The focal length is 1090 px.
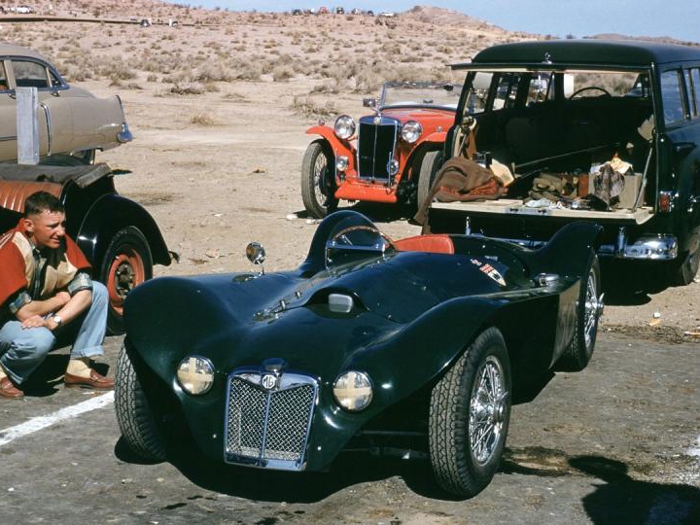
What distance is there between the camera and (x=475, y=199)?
9710mm

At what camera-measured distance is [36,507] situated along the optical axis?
4737 millimetres

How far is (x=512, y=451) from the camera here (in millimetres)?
5538

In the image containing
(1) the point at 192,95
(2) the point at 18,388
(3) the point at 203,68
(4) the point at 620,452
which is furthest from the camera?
(3) the point at 203,68

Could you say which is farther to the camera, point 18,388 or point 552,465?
point 18,388

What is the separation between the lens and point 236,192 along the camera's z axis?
49.0ft

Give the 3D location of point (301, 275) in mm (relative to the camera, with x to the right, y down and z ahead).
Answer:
(-278, 76, 6323)

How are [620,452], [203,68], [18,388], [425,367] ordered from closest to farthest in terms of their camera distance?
[425,367] < [620,452] < [18,388] < [203,68]

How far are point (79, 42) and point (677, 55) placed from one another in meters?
49.8

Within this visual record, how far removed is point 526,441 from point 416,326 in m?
1.22

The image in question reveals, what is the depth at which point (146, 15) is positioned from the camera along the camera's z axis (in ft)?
221

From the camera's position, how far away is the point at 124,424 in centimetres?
517

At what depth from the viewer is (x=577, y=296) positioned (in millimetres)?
6591

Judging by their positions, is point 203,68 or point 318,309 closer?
point 318,309

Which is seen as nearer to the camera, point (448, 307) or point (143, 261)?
point (448, 307)

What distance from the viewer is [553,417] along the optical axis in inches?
242

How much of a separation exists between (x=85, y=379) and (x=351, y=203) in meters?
8.65

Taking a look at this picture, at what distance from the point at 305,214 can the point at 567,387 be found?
7.18m

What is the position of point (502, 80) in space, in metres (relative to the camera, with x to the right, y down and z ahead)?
(1.53, -1.83, 11.03)

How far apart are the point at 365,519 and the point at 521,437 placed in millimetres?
1414

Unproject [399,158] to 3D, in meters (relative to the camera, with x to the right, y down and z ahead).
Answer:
(0.60, -1.26, 13.33)

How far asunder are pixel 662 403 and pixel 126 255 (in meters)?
3.94

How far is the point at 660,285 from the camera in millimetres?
9924
